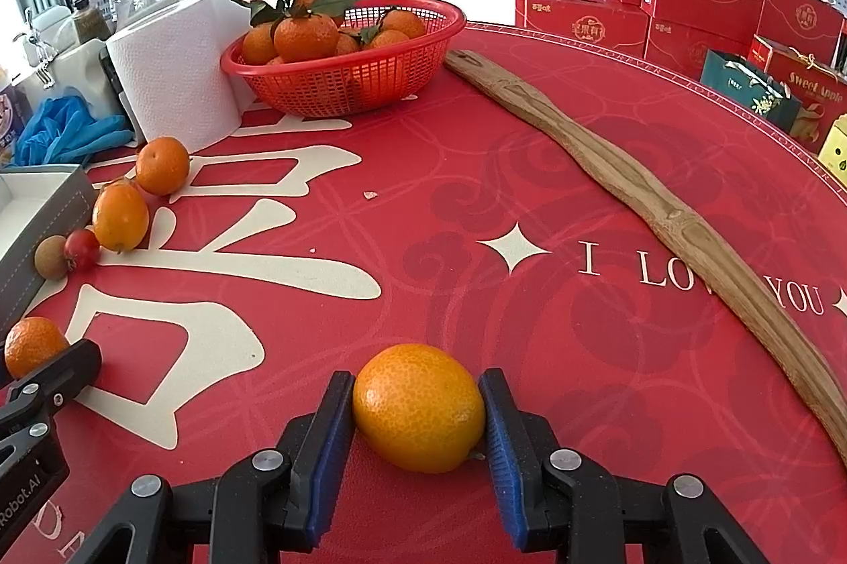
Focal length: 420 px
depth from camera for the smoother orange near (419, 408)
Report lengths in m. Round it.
0.10 m.
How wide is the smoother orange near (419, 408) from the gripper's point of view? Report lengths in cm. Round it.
Somewhere near 4 cm.
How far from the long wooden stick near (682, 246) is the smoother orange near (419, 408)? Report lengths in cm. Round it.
Roughly 13 cm.
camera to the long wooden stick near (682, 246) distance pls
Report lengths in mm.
151 mm.
